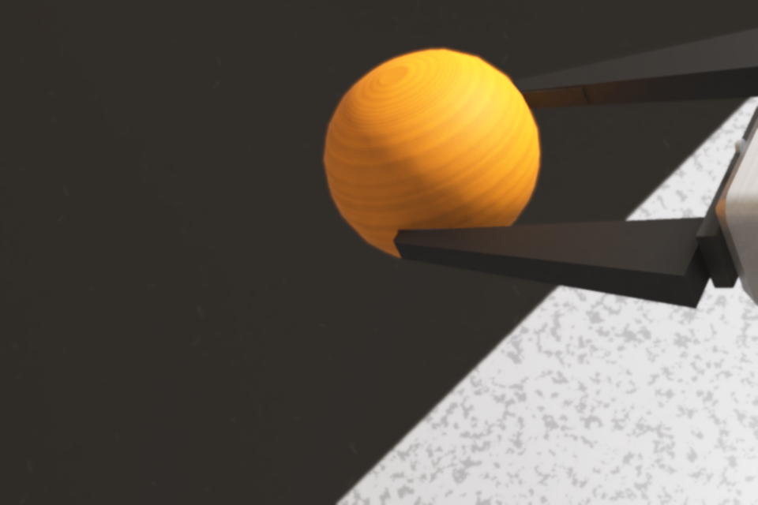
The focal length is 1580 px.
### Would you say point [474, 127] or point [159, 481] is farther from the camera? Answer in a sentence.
It's point [159, 481].

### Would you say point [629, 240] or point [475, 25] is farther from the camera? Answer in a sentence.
It's point [475, 25].

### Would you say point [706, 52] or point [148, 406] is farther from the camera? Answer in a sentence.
It's point [148, 406].

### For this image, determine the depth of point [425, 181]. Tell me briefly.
Somewhere near 46.3 centimeters.

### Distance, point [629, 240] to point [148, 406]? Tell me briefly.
About 156.6 centimeters, straight-line.

